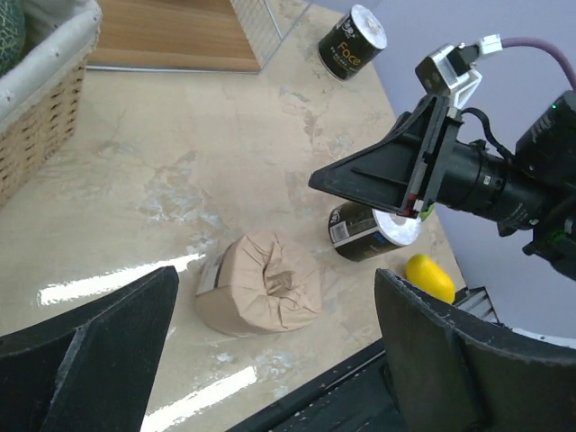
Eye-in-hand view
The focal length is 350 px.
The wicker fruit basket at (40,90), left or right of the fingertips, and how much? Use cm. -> Estimate: 16.3 cm to the left.
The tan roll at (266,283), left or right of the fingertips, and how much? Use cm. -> Estimate: 1.7 cm to the left.
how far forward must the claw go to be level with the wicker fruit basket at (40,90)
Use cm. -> About 14.3 cm, forward only.
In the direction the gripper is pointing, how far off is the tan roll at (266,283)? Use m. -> The tan roll at (266,283): 0.101 m.
